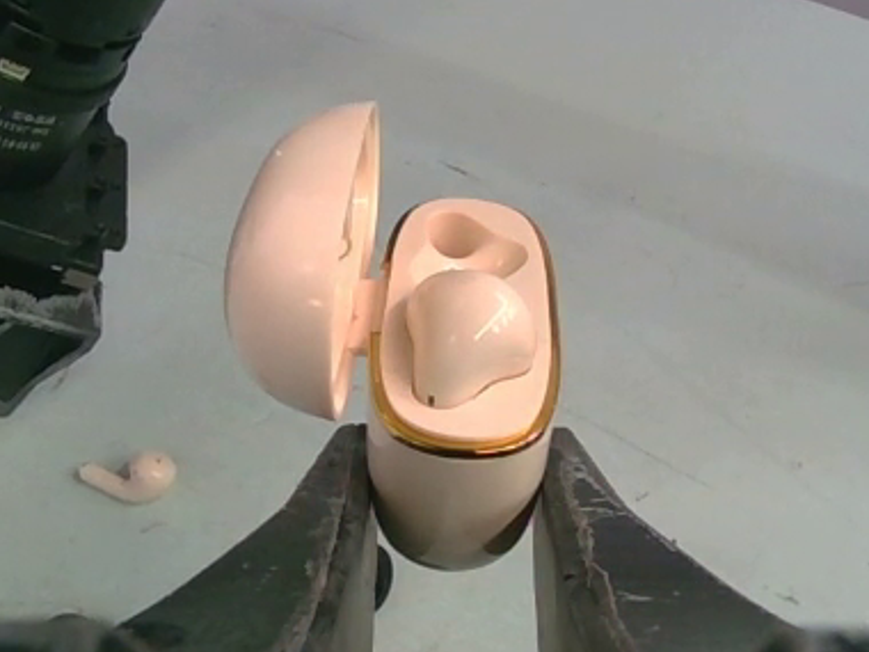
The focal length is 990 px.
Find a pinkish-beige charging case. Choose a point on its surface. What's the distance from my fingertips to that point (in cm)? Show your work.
Where the fingertips would meet: pixel (466, 446), depth: about 14.9 cm
Pinkish-beige charging case: pixel (451, 321), depth: about 10.9 cm
Ahead = object depth - fingertip depth = 10.9 - 14.9 = -4.0 cm
Right of the fingertips: about -0.1 cm
Down from the fingertips: about -1.9 cm
Total distance = sqrt(ahead^2 + right^2 + down^2) = sqrt((-4.0)^2 + (-0.1)^2 + (-1.9)^2) = 4.4 cm
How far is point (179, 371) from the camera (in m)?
0.364
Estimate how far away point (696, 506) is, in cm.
34.5
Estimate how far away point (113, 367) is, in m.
0.363
